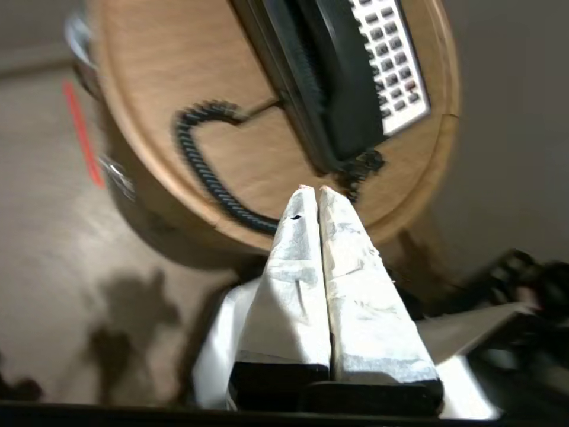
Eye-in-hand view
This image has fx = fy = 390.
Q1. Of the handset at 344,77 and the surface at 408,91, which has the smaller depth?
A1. The handset at 344,77

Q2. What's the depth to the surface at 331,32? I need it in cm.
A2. About 29.8 cm

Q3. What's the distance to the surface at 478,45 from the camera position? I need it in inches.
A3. About 35.1 in

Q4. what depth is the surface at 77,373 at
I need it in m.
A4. About 0.795 m

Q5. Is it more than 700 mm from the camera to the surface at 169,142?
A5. No

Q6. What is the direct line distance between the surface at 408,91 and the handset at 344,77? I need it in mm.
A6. About 100 mm

